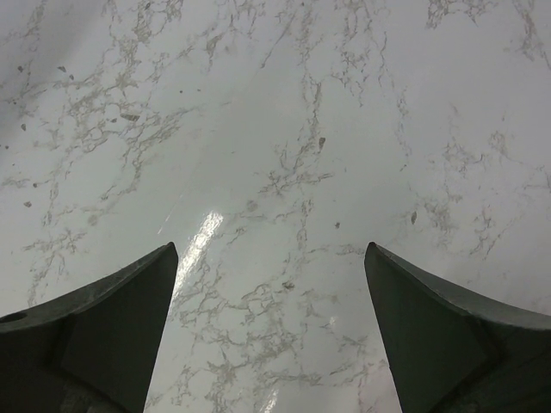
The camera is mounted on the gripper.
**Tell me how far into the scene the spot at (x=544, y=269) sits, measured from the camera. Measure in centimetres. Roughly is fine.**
33 cm.

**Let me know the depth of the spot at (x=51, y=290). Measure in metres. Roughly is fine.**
0.39 m.

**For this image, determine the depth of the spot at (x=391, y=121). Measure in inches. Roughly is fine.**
15 in.

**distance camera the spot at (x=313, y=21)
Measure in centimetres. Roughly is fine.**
41 cm.

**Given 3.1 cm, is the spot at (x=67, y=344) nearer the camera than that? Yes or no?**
No.

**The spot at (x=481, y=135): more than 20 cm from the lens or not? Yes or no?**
Yes.

